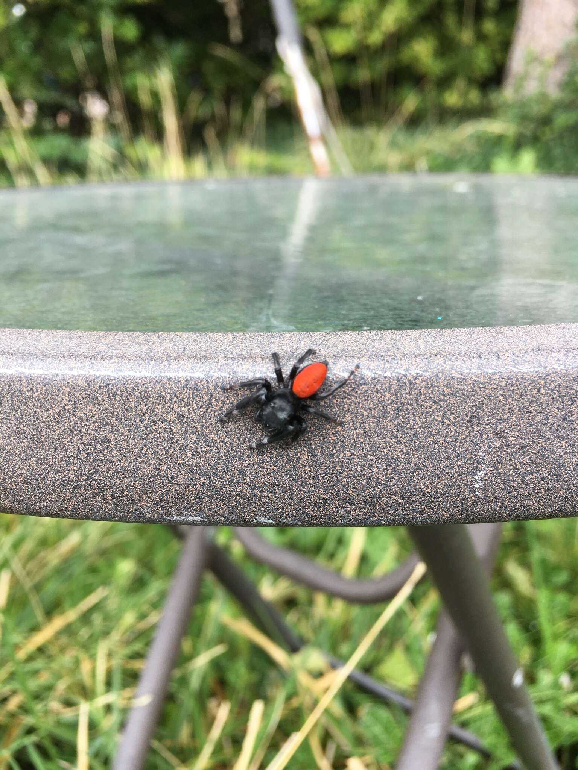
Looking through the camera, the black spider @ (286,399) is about 13.4cm away.
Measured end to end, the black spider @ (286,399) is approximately 1.7cm.
